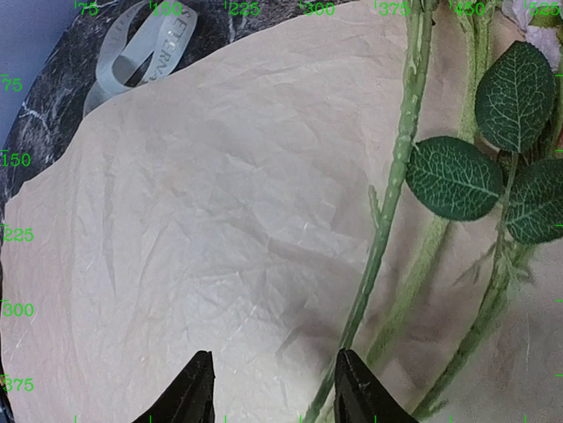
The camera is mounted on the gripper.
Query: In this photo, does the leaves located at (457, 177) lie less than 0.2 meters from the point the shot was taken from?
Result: Yes.
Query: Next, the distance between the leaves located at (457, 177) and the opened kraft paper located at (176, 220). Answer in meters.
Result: The distance is about 0.136 meters.
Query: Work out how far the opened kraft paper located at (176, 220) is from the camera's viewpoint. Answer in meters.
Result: Roughly 0.158 meters.
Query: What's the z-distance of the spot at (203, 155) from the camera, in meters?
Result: Maybe 0.159 meters.
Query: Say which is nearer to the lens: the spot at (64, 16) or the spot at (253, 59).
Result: The spot at (253, 59).
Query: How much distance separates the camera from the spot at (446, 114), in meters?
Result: I'd estimate 0.118 meters.
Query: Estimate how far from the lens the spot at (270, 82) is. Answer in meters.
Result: It's 0.152 meters away.
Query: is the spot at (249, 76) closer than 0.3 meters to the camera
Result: Yes.
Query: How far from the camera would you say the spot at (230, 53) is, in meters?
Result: It's 0.163 meters away.
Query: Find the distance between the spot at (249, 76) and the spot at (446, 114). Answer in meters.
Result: Straight line: 0.106 meters.
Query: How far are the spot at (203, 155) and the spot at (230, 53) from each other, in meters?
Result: ~0.066 meters
